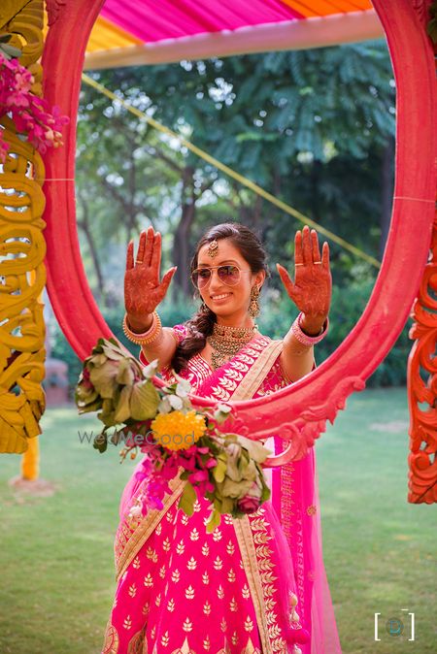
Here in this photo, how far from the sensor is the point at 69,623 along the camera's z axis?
11.4 feet

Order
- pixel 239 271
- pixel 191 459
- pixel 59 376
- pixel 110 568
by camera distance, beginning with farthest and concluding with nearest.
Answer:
pixel 59 376
pixel 110 568
pixel 239 271
pixel 191 459

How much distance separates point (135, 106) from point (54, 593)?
31.4 ft

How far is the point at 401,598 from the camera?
12.3 feet

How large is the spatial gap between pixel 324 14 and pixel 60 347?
281 inches

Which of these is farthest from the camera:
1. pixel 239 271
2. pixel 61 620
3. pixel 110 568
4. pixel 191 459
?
pixel 110 568

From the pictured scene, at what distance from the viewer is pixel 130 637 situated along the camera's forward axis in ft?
7.98

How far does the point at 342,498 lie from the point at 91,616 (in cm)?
244

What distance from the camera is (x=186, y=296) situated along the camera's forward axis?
12492 millimetres

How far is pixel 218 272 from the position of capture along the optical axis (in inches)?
101

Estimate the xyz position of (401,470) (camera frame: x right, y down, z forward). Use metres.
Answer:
(1.45, 1.13, 6.27)

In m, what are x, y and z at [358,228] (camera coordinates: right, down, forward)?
(2.15, -1.51, 12.12)

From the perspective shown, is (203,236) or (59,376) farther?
(59,376)

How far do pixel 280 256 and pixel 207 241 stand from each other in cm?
1016

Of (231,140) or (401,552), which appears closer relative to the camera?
(401,552)

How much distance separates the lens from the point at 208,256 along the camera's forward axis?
2.58m

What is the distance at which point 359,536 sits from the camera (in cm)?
473

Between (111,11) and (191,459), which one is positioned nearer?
(191,459)

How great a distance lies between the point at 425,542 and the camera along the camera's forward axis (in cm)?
456

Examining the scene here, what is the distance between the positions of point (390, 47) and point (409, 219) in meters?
0.50

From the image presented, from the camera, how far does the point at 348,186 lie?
468 inches

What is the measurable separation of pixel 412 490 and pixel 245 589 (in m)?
0.58

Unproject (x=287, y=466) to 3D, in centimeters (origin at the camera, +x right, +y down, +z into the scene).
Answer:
(23, 46, 260)
